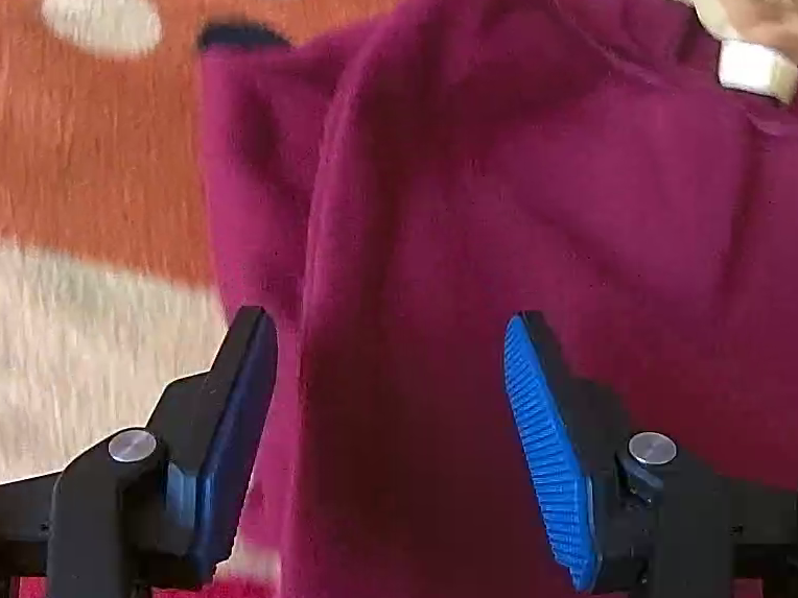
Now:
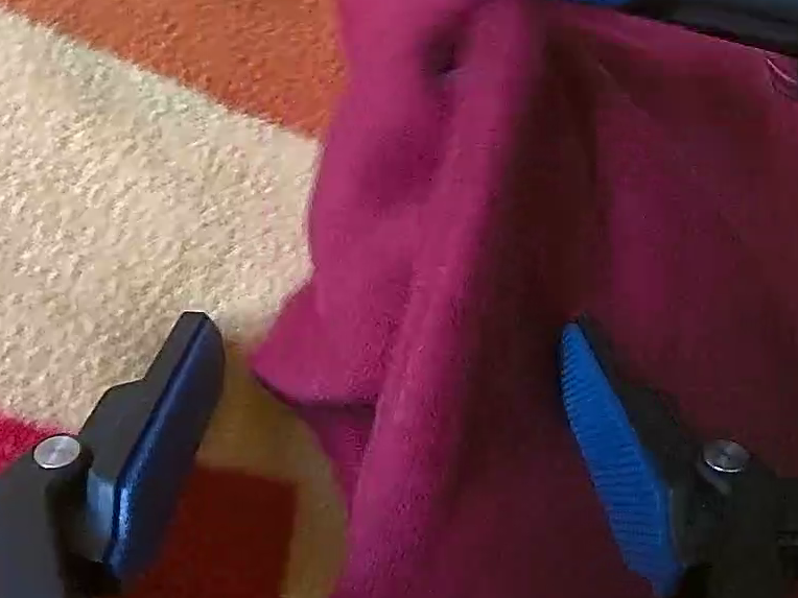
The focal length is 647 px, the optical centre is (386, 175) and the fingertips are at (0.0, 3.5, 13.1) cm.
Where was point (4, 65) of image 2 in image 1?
[8, 291]
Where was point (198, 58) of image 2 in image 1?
[160, 250]
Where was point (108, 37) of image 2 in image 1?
[83, 250]
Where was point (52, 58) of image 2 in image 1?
[43, 279]
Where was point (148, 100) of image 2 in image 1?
[124, 299]
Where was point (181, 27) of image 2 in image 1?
[141, 226]
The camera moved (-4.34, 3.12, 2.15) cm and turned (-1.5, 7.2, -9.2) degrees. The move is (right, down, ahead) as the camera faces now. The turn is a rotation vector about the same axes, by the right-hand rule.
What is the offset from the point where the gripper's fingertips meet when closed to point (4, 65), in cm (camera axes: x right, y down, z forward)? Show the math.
Match in image 1: (8, 291)
Lens distortion: too large to triangulate
Estimated depth ≈ 11.3 cm
Right of the camera ≈ -7.7 cm
Down from the camera ≈ -2.2 cm
From the fingertips = (right, down, depth) - fingertips = (-7.7, -2.2, 11.3) - (0.0, 3.5, 13.1) = (-7.7, -5.7, -1.8) cm
Between the fingers? no
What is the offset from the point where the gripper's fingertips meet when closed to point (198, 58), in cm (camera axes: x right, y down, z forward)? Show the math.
Match in image 1: (160, 250)
Lens distortion: small
Without the rotation = (160, 250) rotated by (1.5, -7.2, 9.2) degrees = (57, 191)
Parallax in x = 57 - 198 = -141 px
Pixels from centre = 57 - 386 = -329 px
Depth = (focal length · move right - pixels from centre · move ahead) / parallax = (647 · (-4.34) - (-329) · 2.15) / (-141) = (-2807.98 - (-707.35)) / (-141) = -2100.63 / (-141) = 14.9 cm
Right of the camera ≈ -4.5 cm
Down from the camera ≈ -2.8 cm
From the fingertips = (right, down, depth) - fingertips = (-4.5, -2.8, 14.9) - (0.0, 3.5, 13.1) = (-4.5, -6.3, 1.8) cm
Between the fingers? no
